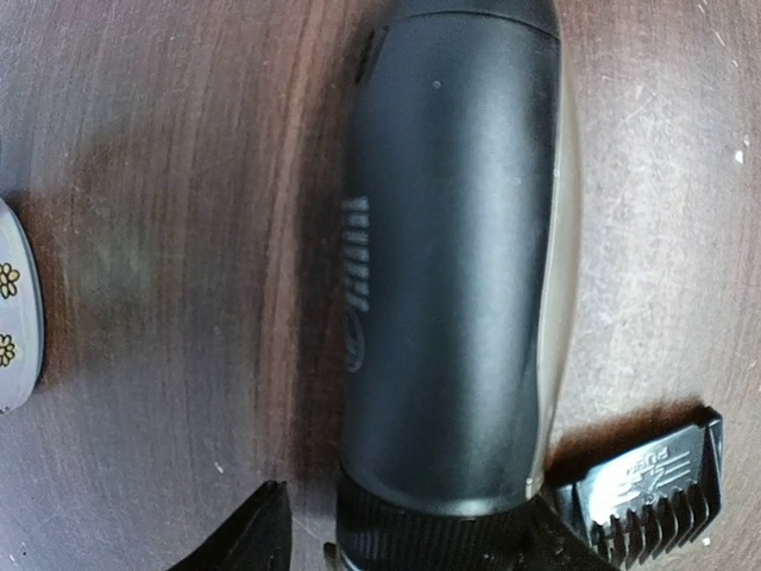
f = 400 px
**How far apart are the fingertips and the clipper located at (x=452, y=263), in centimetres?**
6.8

